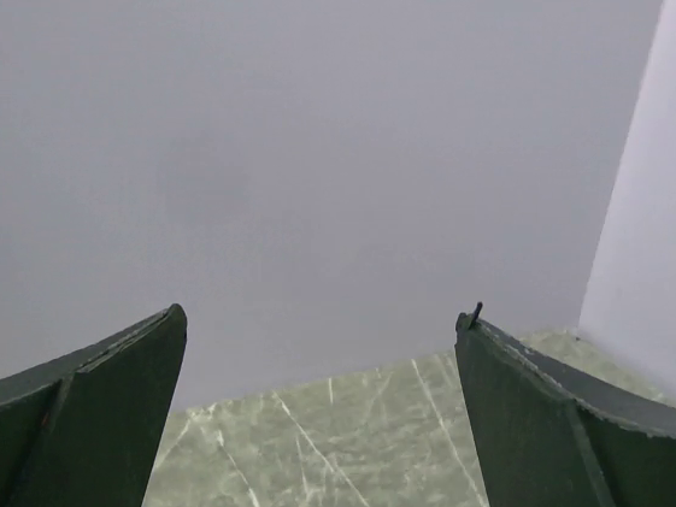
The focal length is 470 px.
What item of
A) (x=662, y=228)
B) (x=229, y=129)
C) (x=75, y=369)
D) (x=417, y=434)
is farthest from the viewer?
(x=662, y=228)

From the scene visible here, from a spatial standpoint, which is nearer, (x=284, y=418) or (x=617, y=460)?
(x=617, y=460)

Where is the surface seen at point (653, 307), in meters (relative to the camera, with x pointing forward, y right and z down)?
(0.781, 0.529, 0.091)

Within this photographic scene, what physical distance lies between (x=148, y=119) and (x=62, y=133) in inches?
3.45

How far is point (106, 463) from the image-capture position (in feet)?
0.325

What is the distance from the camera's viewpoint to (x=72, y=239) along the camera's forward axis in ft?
1.747

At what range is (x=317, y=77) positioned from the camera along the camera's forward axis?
1.866 ft

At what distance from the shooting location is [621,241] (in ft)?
2.708

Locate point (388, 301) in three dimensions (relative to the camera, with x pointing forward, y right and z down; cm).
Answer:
(73.4, 7.8, 7.5)

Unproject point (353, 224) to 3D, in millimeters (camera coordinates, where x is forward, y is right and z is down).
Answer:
(661, 22, -40)

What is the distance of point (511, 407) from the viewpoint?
100mm

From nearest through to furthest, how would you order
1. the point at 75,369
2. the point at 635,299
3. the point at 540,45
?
the point at 75,369, the point at 540,45, the point at 635,299

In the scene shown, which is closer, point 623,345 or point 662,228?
point 662,228

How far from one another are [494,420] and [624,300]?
2.833 feet

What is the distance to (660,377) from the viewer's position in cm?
77.6

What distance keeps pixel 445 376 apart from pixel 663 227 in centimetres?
42.7

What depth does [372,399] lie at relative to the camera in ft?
2.256

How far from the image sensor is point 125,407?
4.26 inches

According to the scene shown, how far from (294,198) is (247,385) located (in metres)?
0.289

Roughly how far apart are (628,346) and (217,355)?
0.711m

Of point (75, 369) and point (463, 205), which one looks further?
point (463, 205)

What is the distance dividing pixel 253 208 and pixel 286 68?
172mm

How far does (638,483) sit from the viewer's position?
0.058m
